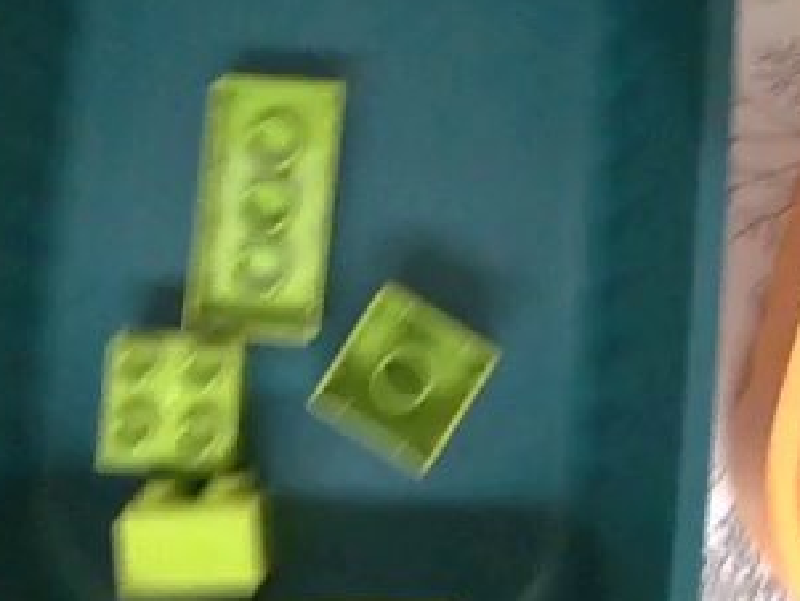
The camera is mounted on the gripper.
(1) If the fingers spread to 0.8 in, is the light green lego at (x=410, y=368) narrow enough for them? (Y/N)
Solution: N
(2) Which side is the green brick at (x=174, y=381) on compared to the light green lego at (x=410, y=368) in the image, right or left?
Solution: Left
(3) Is the width of the green brick at (x=174, y=381) smaller than 2 in? (Y/N)
Solution: Y
